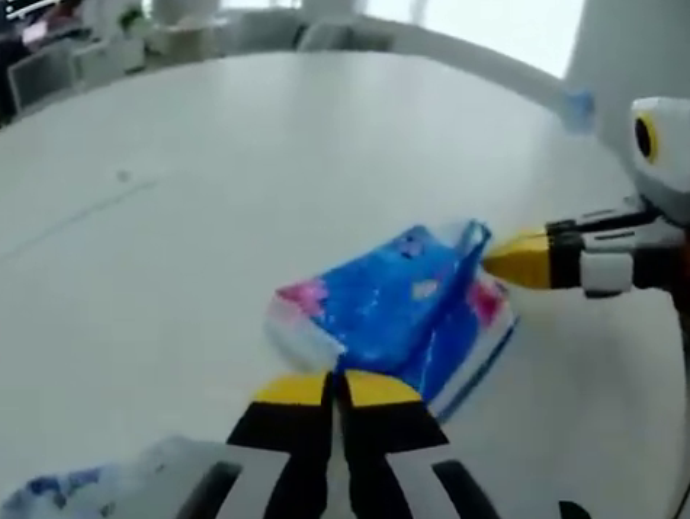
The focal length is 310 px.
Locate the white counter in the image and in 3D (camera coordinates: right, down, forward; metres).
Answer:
[147,189], at (-0.181, -0.062, 0.236)

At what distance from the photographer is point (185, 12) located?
3244 mm

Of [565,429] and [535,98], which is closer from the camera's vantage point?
[565,429]

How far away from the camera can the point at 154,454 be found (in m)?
0.102

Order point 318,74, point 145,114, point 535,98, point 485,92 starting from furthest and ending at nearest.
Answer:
point 535,98 → point 485,92 → point 318,74 → point 145,114

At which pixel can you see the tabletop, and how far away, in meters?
(189, 204), 0.230 meters

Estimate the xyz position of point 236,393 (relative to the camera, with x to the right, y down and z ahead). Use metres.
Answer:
(-0.053, 0.067, 0.136)

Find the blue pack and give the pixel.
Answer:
(397, 308)

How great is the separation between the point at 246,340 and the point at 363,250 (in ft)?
0.348

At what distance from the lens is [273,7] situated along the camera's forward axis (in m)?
2.399

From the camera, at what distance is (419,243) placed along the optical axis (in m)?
0.192

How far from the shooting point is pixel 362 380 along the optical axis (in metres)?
0.105

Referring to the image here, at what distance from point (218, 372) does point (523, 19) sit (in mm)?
2284

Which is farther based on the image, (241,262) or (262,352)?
(241,262)

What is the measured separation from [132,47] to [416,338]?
11.036ft

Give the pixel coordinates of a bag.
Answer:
(73,516)

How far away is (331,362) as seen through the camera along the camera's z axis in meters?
0.132

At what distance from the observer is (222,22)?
205.5cm

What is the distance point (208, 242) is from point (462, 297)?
0.173 metres

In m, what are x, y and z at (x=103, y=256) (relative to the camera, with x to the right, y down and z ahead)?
(-0.176, 0.001, 0.175)

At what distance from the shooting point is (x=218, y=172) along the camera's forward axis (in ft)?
0.881
